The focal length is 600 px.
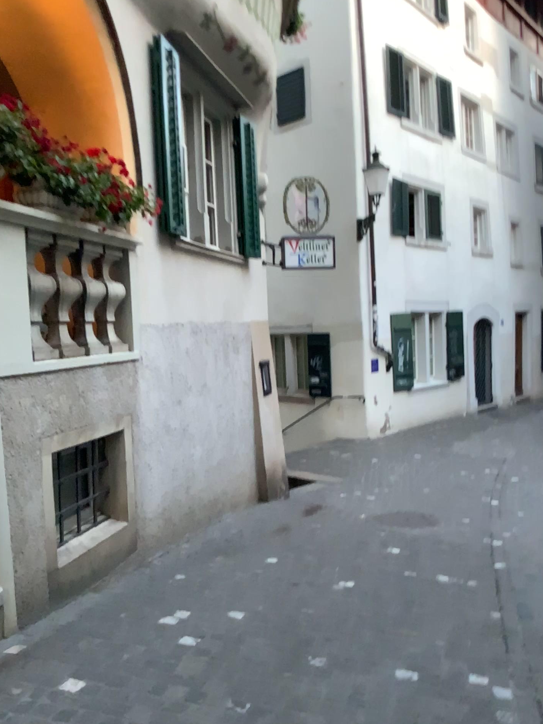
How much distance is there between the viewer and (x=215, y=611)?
3622 mm

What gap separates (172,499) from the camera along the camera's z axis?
499 centimetres

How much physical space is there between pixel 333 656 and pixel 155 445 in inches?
91.5

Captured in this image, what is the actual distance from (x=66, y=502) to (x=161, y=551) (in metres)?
1.13

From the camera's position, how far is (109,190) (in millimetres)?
3855

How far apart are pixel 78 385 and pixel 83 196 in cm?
118

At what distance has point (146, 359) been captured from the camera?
4805 mm

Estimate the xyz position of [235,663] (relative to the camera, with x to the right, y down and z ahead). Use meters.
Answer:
(-0.18, 1.47, 2.97)

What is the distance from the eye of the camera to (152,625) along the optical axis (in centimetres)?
339

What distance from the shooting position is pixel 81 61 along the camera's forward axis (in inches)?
169

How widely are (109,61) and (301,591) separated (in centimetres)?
398

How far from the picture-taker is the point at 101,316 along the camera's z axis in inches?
167

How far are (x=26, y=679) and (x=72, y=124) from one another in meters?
3.68

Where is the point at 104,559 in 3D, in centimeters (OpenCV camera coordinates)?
(-114, 135, 413)

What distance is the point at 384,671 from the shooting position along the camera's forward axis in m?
2.93

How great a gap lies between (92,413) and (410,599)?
2412mm

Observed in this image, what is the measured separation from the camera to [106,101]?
453cm

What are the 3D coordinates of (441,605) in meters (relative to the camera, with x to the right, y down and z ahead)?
(1.08, 1.54, 3.86)
